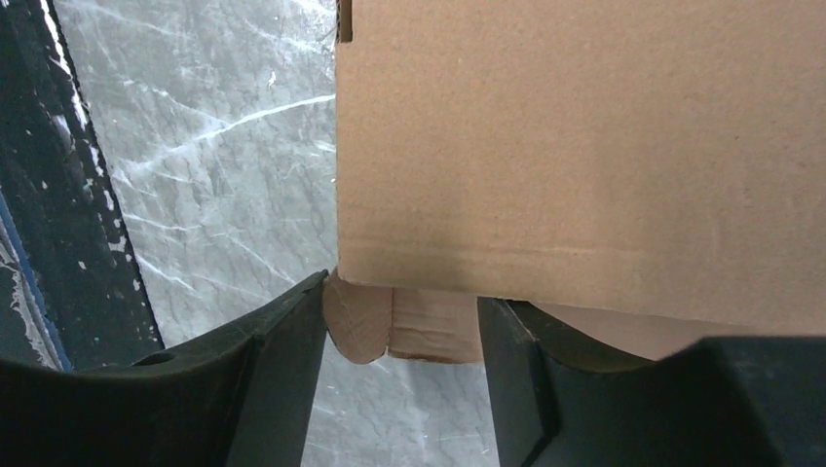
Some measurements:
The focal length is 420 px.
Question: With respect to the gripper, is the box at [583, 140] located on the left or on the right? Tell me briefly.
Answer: To center on the box at [583, 140], the arm must translate right.

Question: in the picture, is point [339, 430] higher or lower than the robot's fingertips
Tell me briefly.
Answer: Point [339, 430] is lower in the picture.

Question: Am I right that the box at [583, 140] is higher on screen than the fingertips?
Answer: Yes.

